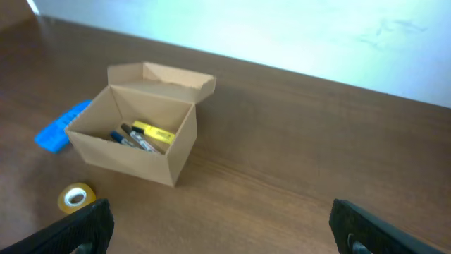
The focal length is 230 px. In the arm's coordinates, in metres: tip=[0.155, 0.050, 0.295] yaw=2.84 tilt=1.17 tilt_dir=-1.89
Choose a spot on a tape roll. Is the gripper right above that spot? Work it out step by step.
Tape roll: pixel (77, 196)
Spot straight below the gripper: below the image
Gap right in the image ≈ -0.254 m
Gap up in the image ≈ 0.142 m
Image right, in the arm's axes = (cos(yaw), sin(yaw)) = (cos(2.84), sin(2.84)) = (-0.955, 0.297)
Image up, in the arm's axes = (-sin(yaw), cos(yaw)) = (-0.297, -0.955)
Move = gap right * image right + gap up * image up = -0.254 * (-0.955, 0.297) + 0.142 * (-0.297, -0.955) = (0.200, -0.211) m
New position = tip + move = (0.155, 0.050) + (0.200, -0.211) = (0.355, -0.161) m
Distance to move = sqrt(0.200^2 + (-0.211)^2) = 0.291 m
Lined up (within 0.02 m)? 0.291 >= 0.02, so no
